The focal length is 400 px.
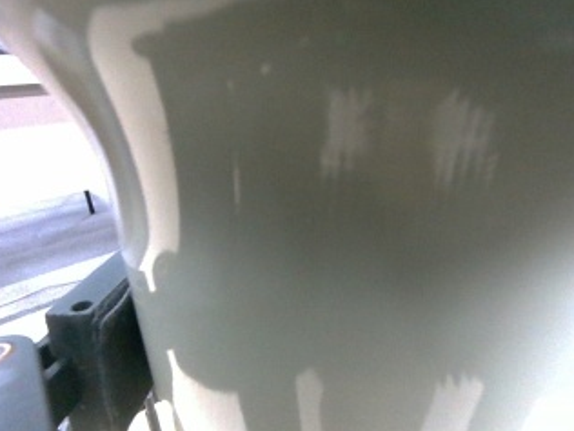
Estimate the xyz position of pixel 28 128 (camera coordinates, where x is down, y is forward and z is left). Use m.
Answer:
(-0.262, 1.248, 0.772)

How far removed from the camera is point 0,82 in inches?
45.57

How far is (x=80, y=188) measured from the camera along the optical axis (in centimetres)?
141.1

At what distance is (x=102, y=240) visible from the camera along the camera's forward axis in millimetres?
1796

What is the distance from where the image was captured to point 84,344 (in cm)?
6.6

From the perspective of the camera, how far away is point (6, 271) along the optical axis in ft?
5.207

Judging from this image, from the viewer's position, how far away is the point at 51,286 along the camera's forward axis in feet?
4.918

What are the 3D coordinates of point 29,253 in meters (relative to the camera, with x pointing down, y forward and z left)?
(0.156, 1.699, 1.044)

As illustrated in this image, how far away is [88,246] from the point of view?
5.755 ft

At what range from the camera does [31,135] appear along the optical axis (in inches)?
49.71

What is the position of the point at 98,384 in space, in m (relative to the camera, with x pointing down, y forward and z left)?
(0.028, 0.068, 0.031)

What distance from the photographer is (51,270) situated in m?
1.592
